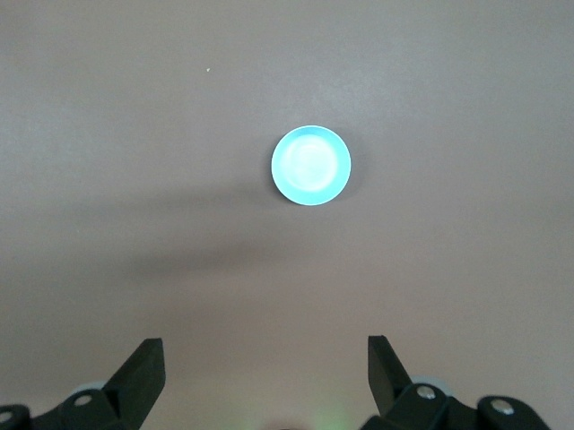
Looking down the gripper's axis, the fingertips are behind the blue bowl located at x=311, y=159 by 402 millimeters.
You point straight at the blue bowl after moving 50 millimeters to the right and 105 millimeters up.
